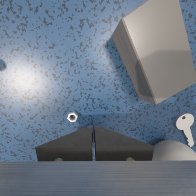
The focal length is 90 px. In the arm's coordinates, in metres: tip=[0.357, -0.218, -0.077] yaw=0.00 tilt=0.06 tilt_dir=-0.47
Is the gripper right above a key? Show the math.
Key: at (185, 126)
Going straight down, the gripper lands at: (93, 129)
Gap right in the image ≈ 0.107 m
Gap up in the image ≈ 0.001 m
Image right, in the arm's axes = (cos(yaw), sin(yaw)) = (cos(0.00), sin(0.00)) = (1.000, 0.000)
Image up, in the arm's axes = (-sin(yaw), cos(yaw)) = (0.000, 1.000)
Move = gap right × image right + gap up × image up = 0.107 × (1.000, 0.000) + 0.001 × (0.000, 1.000) = (0.107, 0.001) m
Target = tip + move = (0.357, -0.218) + (0.107, 0.001) = (0.464, -0.217) m
Length of the move = √(0.107² + 0.001²) = 0.107 m
Lined up (within 0.02 m)? 0.107 ≥ 0.02, so no
